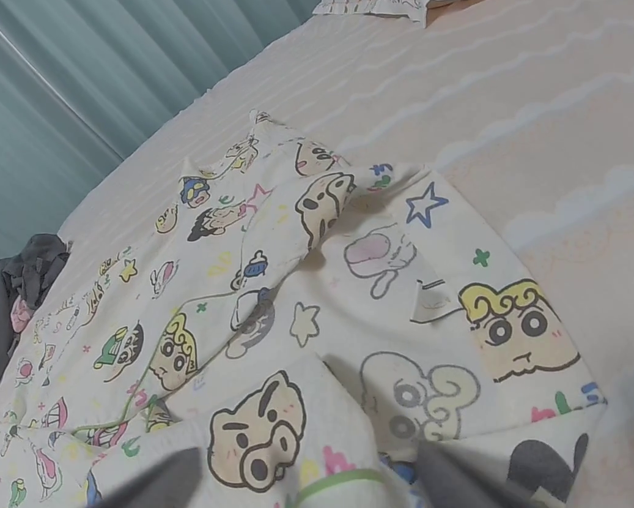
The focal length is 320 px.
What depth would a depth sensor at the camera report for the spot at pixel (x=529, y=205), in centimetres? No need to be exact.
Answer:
13 cm.
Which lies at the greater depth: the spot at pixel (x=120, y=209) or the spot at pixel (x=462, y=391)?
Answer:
The spot at pixel (x=120, y=209).
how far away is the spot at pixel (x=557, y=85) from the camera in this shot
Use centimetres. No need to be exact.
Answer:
18 cm.
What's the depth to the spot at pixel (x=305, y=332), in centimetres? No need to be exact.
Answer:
14 cm.
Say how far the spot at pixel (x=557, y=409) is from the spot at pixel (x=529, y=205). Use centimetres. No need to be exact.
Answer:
9 cm.
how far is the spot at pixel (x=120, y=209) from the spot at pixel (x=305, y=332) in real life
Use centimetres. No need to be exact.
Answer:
63 cm.
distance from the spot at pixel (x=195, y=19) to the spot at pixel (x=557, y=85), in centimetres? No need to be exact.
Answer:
157 cm.
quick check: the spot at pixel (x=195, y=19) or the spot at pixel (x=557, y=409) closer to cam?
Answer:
The spot at pixel (x=557, y=409).
